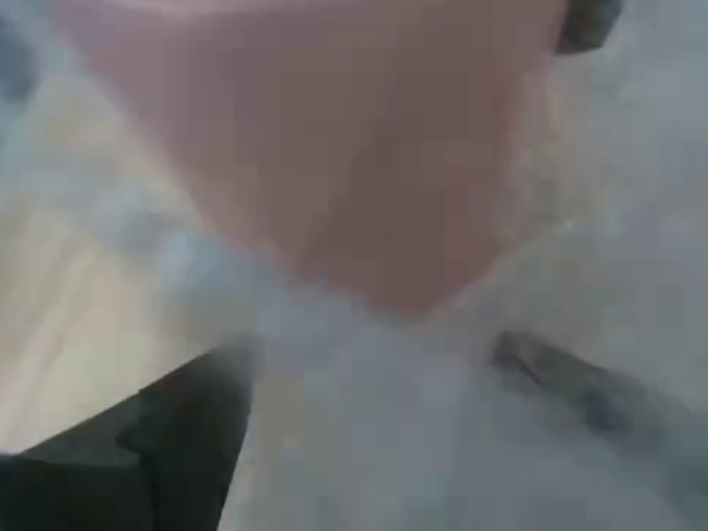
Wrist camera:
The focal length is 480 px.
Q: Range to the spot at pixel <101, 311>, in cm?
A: 14.7 centimetres
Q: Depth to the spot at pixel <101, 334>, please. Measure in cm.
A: 14.4 centimetres
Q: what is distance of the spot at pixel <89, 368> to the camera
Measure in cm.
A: 14.0 centimetres
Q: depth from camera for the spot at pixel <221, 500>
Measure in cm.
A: 8.4 centimetres
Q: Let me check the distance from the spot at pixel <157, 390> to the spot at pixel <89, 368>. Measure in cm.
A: 8.4 centimetres
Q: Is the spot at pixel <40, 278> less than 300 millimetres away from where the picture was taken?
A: yes
